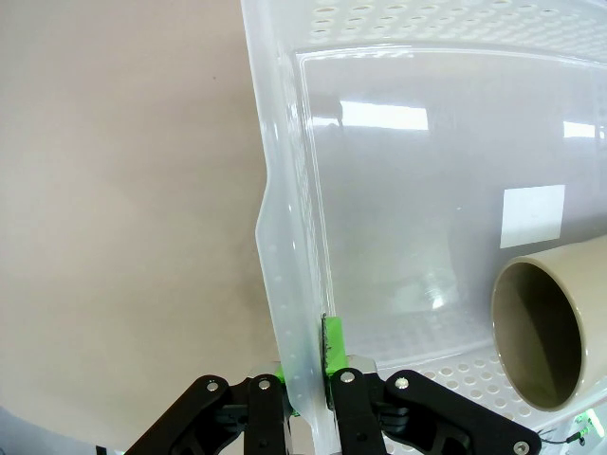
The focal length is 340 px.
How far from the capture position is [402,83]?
0.509 feet

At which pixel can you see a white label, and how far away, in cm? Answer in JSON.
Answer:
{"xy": [531, 216], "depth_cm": 17.7}

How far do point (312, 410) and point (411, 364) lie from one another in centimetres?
12.4

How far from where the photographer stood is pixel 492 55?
0.15m

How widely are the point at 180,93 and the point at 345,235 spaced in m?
0.12

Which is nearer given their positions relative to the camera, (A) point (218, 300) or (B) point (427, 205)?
(B) point (427, 205)

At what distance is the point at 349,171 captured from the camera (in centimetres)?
17.0

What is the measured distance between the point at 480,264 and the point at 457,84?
0.11m

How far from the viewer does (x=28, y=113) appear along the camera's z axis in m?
0.17

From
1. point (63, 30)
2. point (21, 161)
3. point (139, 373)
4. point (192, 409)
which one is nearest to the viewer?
point (192, 409)

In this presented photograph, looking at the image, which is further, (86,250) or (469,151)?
(86,250)

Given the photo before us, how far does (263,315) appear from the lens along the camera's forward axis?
21.0cm

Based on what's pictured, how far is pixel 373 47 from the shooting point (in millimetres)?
149

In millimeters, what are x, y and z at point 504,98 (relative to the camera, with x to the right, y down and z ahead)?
(110, -73, 156)

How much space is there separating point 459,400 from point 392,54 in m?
0.15

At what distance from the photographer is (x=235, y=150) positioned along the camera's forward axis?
17.9 centimetres

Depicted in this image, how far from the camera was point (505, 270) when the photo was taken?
167 mm

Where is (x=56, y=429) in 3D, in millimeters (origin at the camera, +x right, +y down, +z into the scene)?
(-295, 237, 281)
